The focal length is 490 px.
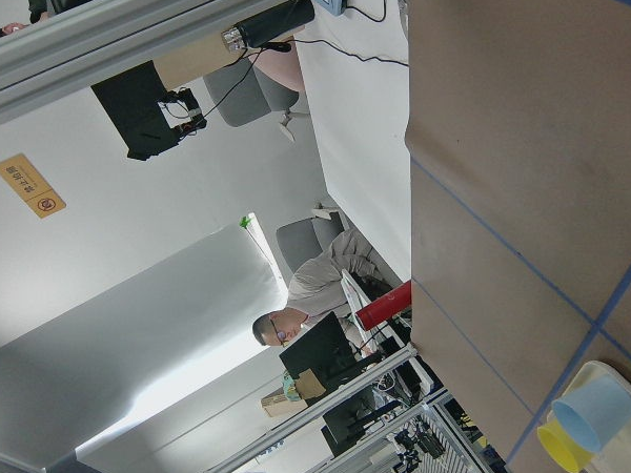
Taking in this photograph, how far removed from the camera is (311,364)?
2.29 m

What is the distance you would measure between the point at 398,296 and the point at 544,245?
784mm

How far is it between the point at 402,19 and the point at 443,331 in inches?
27.90

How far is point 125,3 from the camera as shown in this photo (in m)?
0.45

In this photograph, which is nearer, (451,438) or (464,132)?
(464,132)

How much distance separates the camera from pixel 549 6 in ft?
1.46

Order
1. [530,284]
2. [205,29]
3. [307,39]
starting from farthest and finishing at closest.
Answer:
[307,39]
[530,284]
[205,29]

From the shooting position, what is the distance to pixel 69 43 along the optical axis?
0.45m

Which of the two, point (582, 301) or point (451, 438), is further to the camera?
point (451, 438)

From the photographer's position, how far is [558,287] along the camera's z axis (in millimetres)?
656

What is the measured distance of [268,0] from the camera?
50.2 cm

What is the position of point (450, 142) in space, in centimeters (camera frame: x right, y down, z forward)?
(20.0, -13.9, 71.4)

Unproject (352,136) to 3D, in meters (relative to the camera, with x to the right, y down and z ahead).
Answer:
(0.104, -0.281, 1.353)

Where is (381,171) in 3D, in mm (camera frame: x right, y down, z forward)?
(176, -173, 1295)

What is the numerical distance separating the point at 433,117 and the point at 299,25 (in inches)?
24.01

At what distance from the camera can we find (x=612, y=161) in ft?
1.54

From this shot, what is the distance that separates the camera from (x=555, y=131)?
51.8 cm

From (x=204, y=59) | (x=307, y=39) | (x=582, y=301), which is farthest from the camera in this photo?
(x=307, y=39)

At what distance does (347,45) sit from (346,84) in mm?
129

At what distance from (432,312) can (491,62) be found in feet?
2.41

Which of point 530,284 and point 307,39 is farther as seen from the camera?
point 307,39

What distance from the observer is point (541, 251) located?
0.65m

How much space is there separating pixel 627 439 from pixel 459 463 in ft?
4.52
